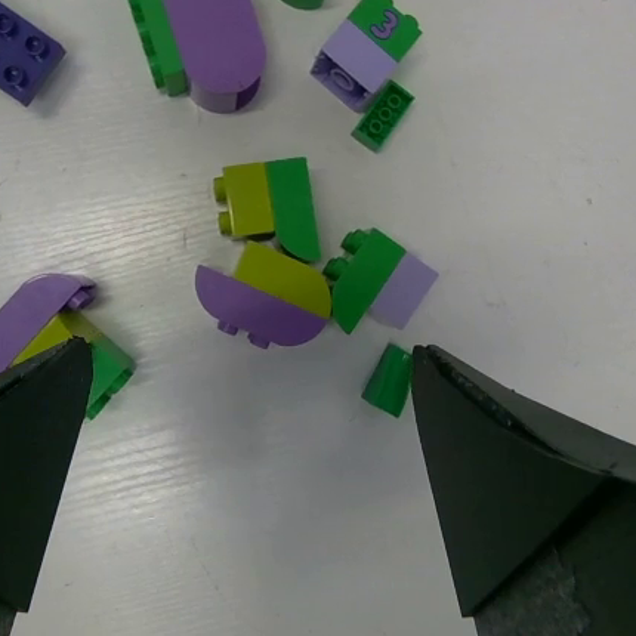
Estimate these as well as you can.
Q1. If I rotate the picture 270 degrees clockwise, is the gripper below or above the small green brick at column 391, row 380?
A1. below

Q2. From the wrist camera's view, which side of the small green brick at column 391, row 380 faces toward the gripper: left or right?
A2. left

